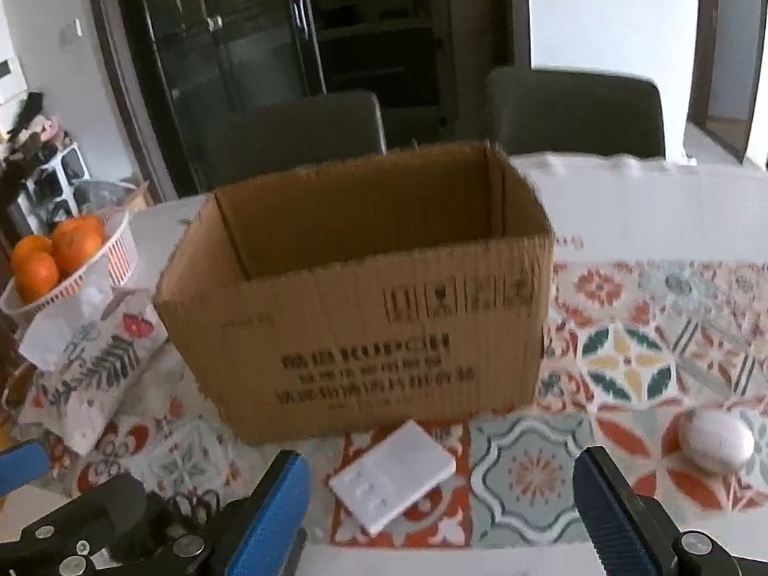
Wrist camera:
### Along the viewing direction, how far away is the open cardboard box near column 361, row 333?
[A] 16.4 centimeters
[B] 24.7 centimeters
B

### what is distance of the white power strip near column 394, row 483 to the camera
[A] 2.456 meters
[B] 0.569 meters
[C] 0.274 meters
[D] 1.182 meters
C

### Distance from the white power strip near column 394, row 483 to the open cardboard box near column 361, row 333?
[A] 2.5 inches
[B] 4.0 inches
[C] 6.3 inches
B

